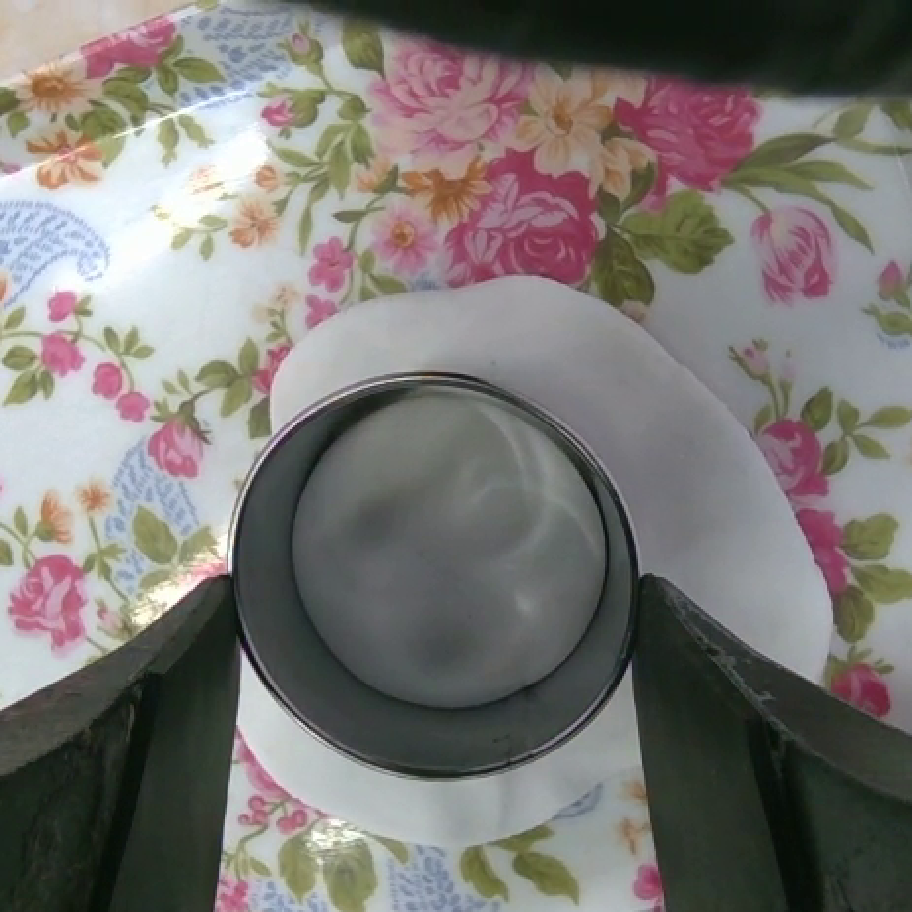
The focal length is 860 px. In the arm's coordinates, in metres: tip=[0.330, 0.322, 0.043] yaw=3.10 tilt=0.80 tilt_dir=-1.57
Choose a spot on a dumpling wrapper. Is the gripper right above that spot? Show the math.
Dumpling wrapper: at (519, 333)
Where the gripper would land: (453, 574)
Offset right in the picture ≈ 0.013 m
Offset up in the picture ≈ 0.048 m
Picture right, in the arm's axes = (cos(yaw), sin(yaw)) = (cos(3.10), sin(3.10)) = (-0.999, 0.042)
Picture up, in the arm's axes = (-sin(yaw), cos(yaw)) = (-0.042, -0.999)
Move = offset right · picture right + offset up · picture up = 0.013 · (-0.999, 0.042) + 0.048 · (-0.042, -0.999) = (-0.015, -0.047) m
Goal = tip + move = (0.330, 0.322) + (-0.015, -0.047) = (0.315, 0.275) m
Length of the move = √((-0.015)² + (-0.047)²) = 0.049 m
Lined up (within 0.02 m)? 0.049 ≥ 0.02, so no
